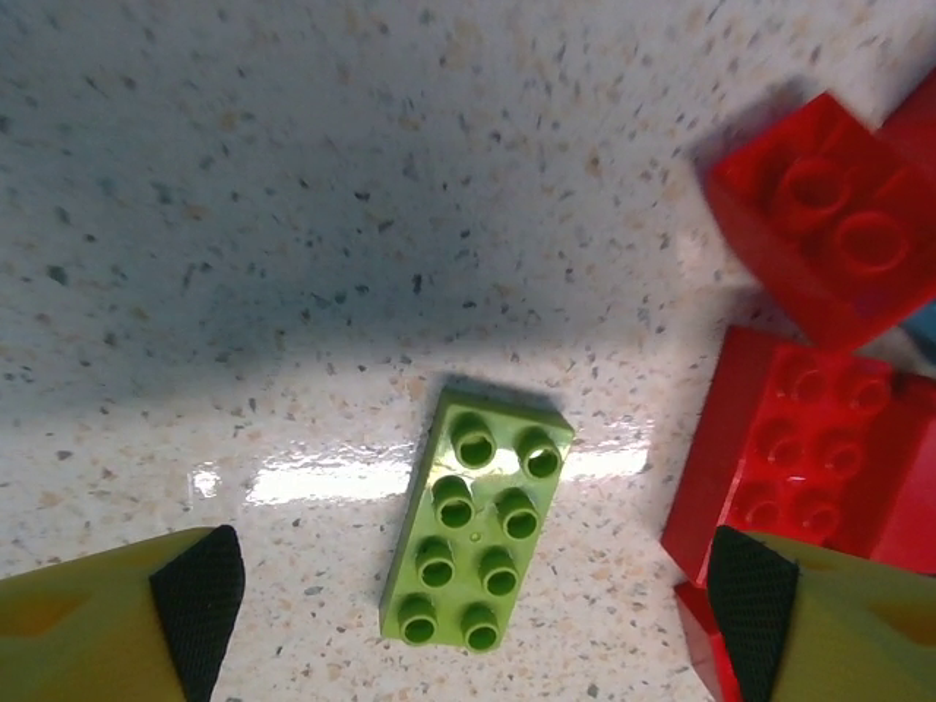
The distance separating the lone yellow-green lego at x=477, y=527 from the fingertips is 43 millimetres.
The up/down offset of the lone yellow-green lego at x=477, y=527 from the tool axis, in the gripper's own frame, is 26 millimetres down.
